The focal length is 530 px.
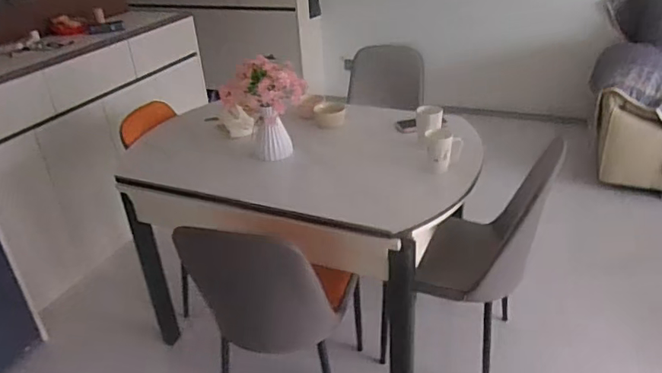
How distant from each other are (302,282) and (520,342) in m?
0.997

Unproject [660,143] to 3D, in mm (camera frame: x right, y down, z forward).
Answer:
(1582, -206, 2536)

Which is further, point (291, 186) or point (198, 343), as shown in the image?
point (198, 343)

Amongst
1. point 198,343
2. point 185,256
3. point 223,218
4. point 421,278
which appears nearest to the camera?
point 185,256

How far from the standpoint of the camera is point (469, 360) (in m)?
2.304

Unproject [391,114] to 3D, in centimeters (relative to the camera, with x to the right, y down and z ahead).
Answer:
(20.6, -24.5, 180.1)

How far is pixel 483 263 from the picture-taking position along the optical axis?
61.52 inches

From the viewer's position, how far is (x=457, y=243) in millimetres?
1600

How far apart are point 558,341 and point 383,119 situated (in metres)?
1.023

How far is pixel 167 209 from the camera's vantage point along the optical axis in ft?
5.785

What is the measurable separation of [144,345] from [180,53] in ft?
4.757

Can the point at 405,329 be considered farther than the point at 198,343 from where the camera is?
No

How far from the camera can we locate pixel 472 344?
230.4 cm

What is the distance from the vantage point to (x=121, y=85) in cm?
250.1

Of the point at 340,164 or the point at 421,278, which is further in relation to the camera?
the point at 340,164

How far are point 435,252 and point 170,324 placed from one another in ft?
3.263

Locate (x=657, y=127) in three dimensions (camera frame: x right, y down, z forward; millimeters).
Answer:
(1555, -281, 2516)

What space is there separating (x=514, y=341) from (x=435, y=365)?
513mm

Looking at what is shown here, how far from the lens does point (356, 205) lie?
6.032 ft

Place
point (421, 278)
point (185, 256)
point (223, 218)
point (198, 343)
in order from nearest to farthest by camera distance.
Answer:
1. point (185, 256)
2. point (421, 278)
3. point (223, 218)
4. point (198, 343)

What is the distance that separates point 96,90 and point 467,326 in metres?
1.952

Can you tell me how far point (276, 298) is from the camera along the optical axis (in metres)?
1.450

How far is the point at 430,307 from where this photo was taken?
7.783ft
